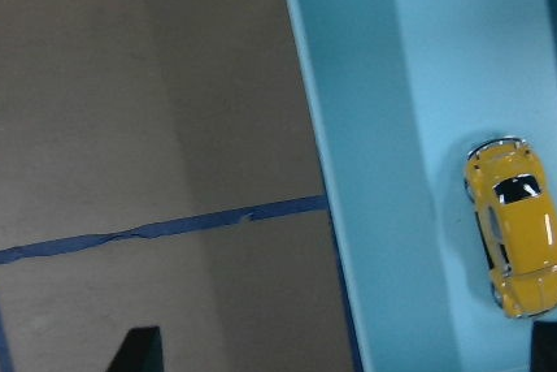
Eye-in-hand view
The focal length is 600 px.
Which way should the end effector shift to line up with the car, left or right? Use a full sentence.
The car lies to the gripper's right.
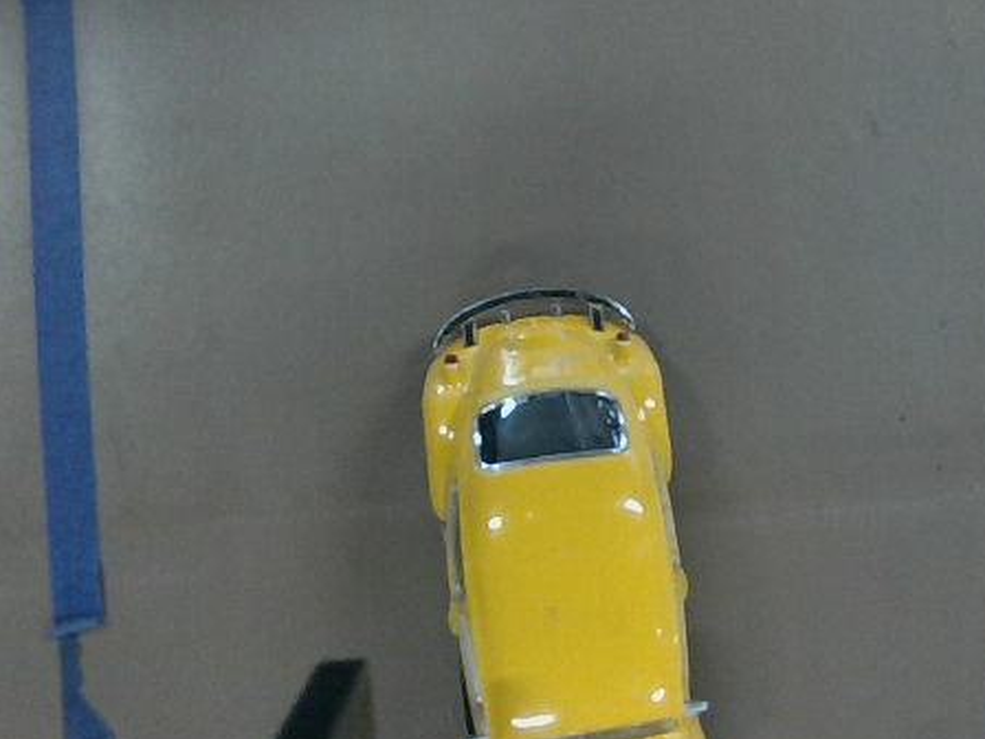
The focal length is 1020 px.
Which way should the end effector shift to line up with the yellow beetle car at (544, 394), left or right? Use a full sentence.
The yellow beetle car lies to the gripper's left.
